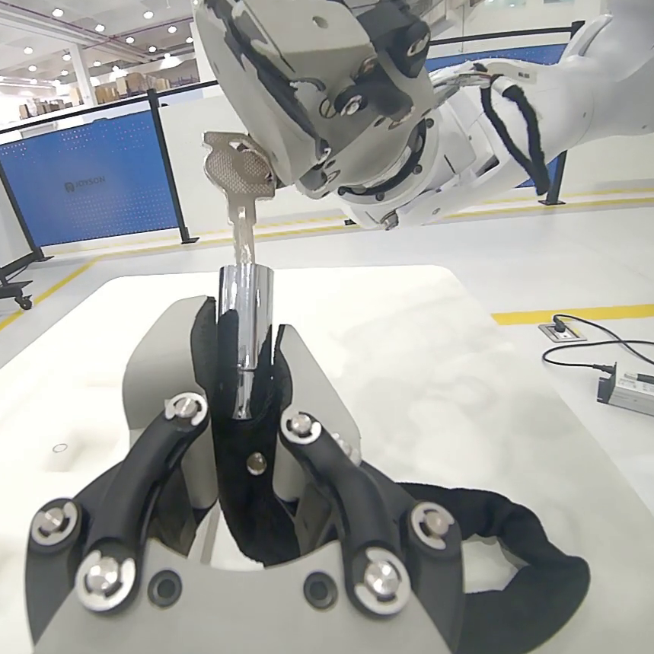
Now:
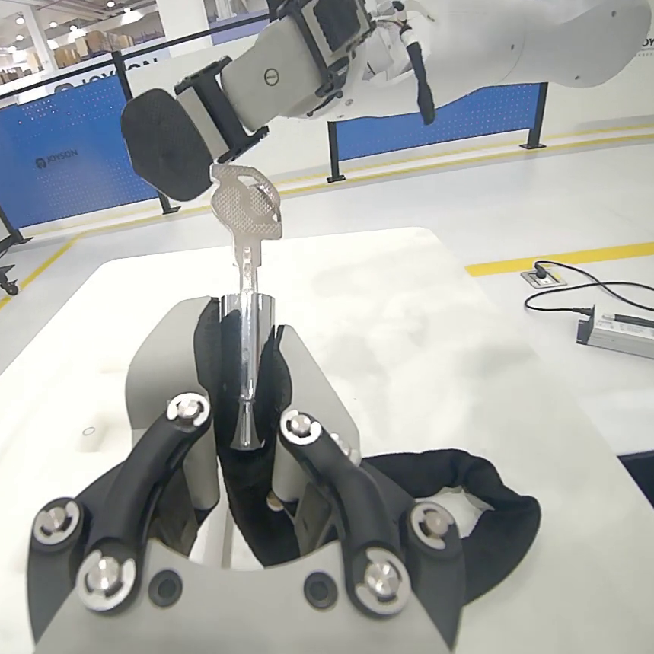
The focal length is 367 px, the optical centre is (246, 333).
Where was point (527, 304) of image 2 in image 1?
[546, 357]
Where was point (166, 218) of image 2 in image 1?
[184, 248]
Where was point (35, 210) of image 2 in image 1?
[59, 231]
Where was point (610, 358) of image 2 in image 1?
[632, 419]
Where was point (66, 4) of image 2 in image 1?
[111, 46]
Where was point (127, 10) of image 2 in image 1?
[167, 56]
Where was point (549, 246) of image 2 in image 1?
[568, 300]
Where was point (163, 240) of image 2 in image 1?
[178, 265]
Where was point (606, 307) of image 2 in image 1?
[628, 365]
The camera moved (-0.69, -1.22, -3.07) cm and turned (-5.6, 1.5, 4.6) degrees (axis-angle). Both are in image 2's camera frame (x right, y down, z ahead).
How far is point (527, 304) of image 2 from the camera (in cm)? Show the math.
In image 1: (546, 357)
Lens distortion: too large to triangulate
Estimated depth ~ 124.1 cm
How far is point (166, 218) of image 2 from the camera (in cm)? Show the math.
In image 1: (184, 248)
Lens distortion: small
Without the rotation = (184, 248) rotated by (5.6, -1.5, -4.6) degrees = (164, 215)
Shift in y = 215 - 218 = -3 px, too small to triangulate
Estimated depth ~ 303.7 cm
